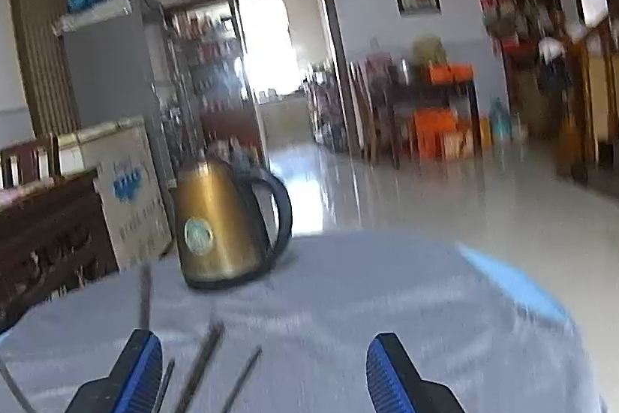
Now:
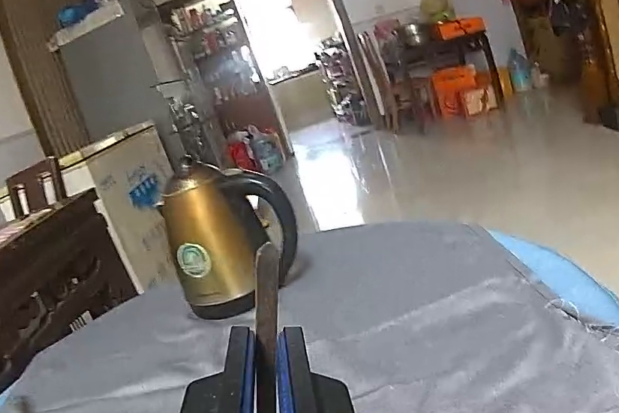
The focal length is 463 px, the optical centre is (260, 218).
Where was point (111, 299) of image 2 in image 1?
[96, 272]
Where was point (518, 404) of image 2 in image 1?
[474, 369]
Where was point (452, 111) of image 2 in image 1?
[429, 152]
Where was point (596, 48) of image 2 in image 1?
[577, 109]
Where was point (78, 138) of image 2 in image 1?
[67, 123]
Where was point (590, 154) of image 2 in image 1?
[557, 207]
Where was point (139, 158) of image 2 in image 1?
[126, 151]
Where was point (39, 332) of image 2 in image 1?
[32, 289]
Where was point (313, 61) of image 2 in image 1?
[301, 86]
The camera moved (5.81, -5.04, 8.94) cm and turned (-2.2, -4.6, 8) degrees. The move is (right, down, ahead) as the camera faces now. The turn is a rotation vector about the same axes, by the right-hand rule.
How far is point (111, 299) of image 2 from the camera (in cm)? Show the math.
In image 1: (96, 272)
Lens distortion: too large to triangulate
Estimated depth ≈ 112.0 cm
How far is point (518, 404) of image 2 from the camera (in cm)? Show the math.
In image 1: (474, 369)
Lens distortion: too large to triangulate
Estimated depth ≈ 32.3 cm
